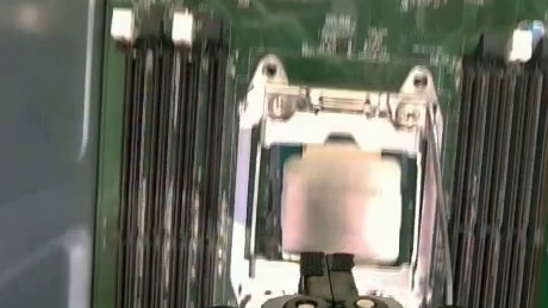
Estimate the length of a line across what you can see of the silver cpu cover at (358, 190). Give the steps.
Actual size ≈ 7.4 cm
Endpoints: (236, 182), (434, 195)
Apparent size = √((434 − 236)² + (195 − 182)²) = 198 px
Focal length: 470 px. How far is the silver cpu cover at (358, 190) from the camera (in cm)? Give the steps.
Distance = focal length × actual size / apparent size = 470 × 7.4 / 198 = 17.6 cm
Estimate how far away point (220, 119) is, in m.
0.176
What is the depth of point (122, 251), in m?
0.178
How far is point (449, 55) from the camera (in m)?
0.176
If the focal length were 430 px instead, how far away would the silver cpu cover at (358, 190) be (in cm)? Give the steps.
Distance = focal length × actual size / apparent size = 430 × 7.4 / 198 = 16.1 cm
